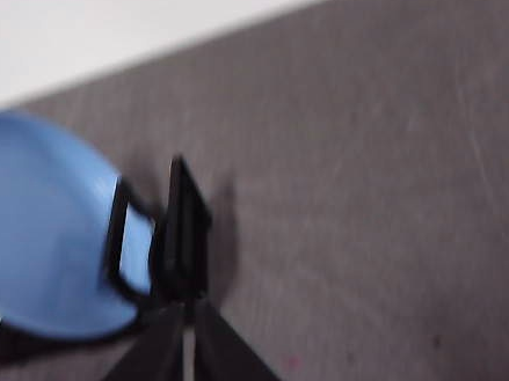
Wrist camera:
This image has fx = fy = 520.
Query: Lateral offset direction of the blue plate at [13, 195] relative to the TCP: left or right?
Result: Going by the photo, left.
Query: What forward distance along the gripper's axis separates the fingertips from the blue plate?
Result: It's 0.278 metres.
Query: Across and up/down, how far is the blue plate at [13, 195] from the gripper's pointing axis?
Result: Move 0.136 metres to the left and 0.077 metres down.
